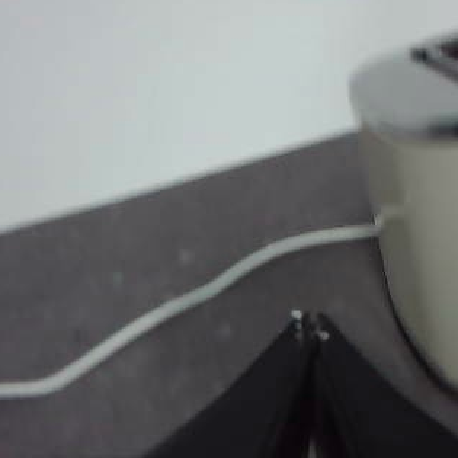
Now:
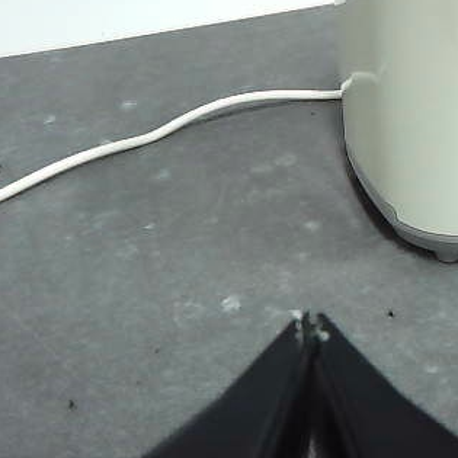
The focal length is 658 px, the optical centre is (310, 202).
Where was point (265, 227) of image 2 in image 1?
hidden
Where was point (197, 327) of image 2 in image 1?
out of view
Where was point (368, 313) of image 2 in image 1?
out of view
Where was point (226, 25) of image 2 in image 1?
[264, 161]
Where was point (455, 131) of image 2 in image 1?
out of view
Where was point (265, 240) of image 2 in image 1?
hidden
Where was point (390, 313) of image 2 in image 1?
out of view
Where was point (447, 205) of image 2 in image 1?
out of view
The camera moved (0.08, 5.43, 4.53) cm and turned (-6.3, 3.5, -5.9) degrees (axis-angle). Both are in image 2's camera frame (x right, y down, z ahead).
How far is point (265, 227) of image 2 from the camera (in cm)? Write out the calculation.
Same point in image 1: hidden, so can't triangulate
Depth by eye ≈ 38.9 cm
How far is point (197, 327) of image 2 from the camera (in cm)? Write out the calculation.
Same point in image 1: out of view, so can't triangulate
Depth by eye ≈ 32.2 cm
